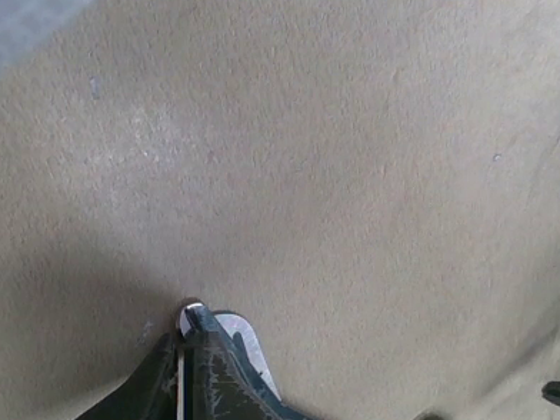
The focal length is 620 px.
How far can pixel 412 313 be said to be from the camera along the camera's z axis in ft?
0.64

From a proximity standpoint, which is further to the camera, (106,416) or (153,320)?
(153,320)

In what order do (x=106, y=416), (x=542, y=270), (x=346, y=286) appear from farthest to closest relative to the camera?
(x=542, y=270)
(x=346, y=286)
(x=106, y=416)

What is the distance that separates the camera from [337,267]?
171 mm

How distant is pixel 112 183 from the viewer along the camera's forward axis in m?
0.13

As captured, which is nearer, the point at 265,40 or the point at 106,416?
the point at 106,416

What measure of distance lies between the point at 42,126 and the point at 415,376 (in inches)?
5.83

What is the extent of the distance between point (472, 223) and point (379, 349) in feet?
0.16

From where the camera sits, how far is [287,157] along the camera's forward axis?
5.90 inches

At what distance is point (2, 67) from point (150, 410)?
0.07 meters

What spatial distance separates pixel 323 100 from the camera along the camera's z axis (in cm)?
15.0

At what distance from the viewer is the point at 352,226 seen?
16.9cm

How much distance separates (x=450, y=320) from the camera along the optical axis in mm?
208

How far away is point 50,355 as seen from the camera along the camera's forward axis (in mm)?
132

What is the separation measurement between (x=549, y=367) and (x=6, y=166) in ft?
0.75

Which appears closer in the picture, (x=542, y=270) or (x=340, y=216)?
(x=340, y=216)

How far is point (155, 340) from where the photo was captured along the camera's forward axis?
14.6 centimetres

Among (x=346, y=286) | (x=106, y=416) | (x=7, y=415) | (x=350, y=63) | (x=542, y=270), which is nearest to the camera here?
(x=106, y=416)

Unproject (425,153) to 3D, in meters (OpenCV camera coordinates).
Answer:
(0.040, -0.015, 0.175)

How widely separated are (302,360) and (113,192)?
79 mm

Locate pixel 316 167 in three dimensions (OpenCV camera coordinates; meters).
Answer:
(0.009, -0.010, 0.156)

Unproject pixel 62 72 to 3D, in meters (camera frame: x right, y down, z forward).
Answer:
(-0.041, -0.026, 0.114)

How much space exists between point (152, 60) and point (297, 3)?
36 mm
